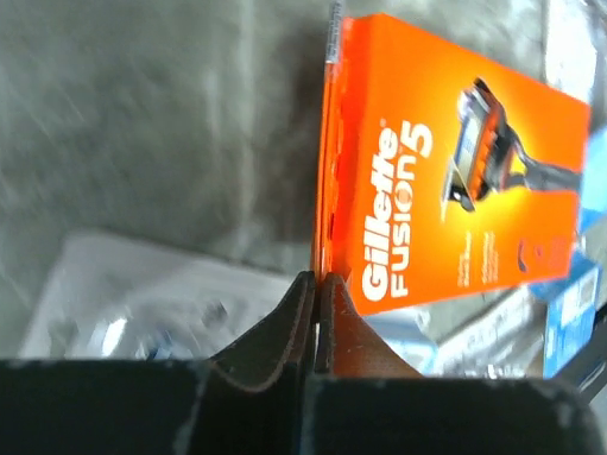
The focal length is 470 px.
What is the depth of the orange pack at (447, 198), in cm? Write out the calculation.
Actual size ≈ 9.7 cm
Endpoints: (439, 299), (461, 48)
Size in pixels = sqrt((461 - 439)^2 + (299 - 48)^2) = 252 px
Depth = focal length * actual size / size in pixels = 470 * 9.7 / 252 = 18.1 cm
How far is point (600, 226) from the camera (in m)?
0.39
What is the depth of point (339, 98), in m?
0.15
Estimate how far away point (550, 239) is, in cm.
24.7
